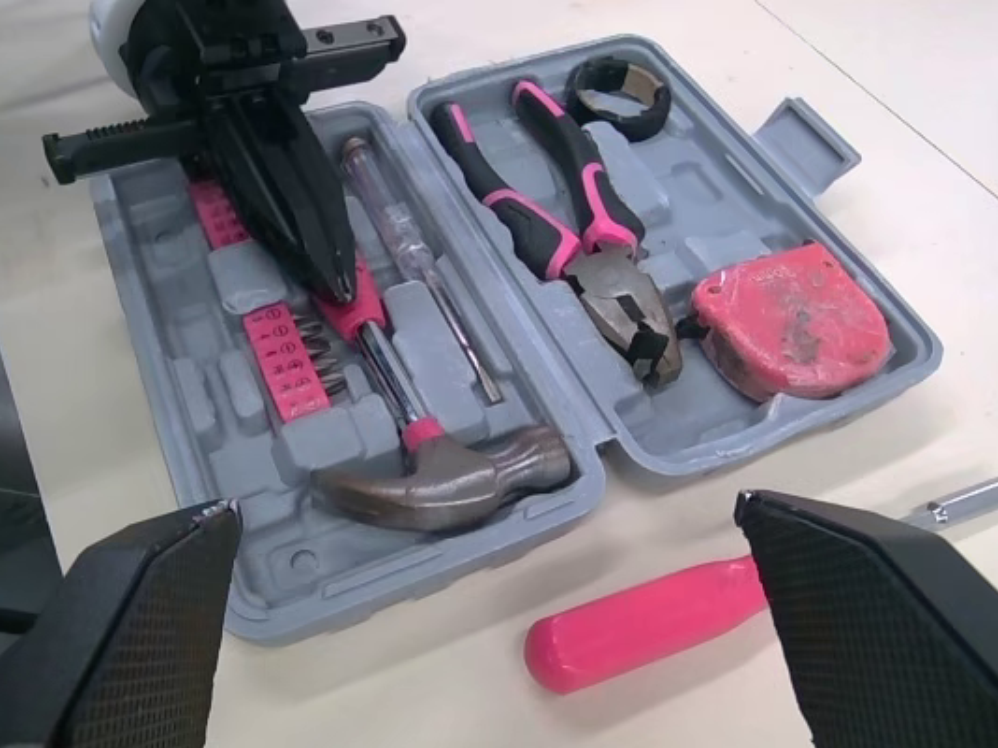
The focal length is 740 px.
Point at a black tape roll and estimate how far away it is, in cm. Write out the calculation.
Position in the image: (598, 75)
Edges: (569, 78), (669, 115)
Span in the image = √((669 - 569)² + (115 - 78)²) = 107 px
Actual span ≈ 4.5 cm
Depth = focal length × actual span / span in the image = 740 × 4.5 / 107 = 31.1 cm
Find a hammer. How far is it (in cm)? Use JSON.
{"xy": [458, 485], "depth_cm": 21.3}
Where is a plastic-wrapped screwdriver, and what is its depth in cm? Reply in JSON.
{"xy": [387, 210], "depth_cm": 27.5}
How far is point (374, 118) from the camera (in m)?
0.294
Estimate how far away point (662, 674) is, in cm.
21.0
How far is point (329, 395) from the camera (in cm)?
24.0
